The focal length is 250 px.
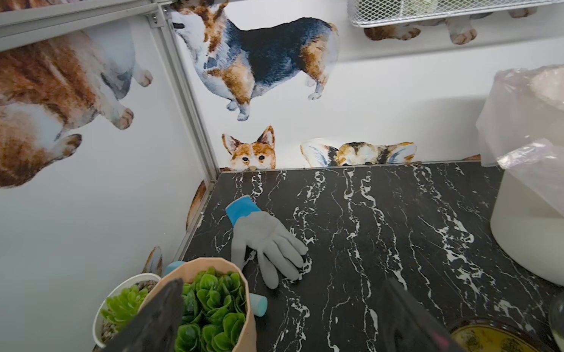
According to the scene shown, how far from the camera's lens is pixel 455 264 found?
0.422 m

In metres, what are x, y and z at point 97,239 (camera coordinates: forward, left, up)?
(0.391, 0.276, -0.088)

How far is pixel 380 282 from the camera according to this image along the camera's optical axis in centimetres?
41.9

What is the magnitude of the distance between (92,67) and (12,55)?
103 millimetres

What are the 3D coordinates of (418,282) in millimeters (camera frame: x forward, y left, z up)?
(410, -212, -153)

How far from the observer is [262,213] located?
0.548 m

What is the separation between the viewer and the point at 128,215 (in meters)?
0.449

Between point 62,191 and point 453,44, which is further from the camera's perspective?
point 453,44

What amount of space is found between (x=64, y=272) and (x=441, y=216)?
609 mm

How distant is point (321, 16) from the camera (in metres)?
0.481

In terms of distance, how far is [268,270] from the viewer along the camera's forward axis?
1.453 ft

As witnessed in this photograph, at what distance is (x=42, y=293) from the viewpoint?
0.321 metres

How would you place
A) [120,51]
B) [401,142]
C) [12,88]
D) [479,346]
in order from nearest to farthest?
[12,88] < [479,346] < [120,51] < [401,142]

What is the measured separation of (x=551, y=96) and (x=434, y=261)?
286 millimetres

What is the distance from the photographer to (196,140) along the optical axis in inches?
25.68

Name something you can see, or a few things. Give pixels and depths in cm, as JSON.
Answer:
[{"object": "plant pot", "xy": [248, 338], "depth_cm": 29.5}]

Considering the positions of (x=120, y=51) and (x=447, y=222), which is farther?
(x=447, y=222)

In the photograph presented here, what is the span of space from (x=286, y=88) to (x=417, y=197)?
362 mm
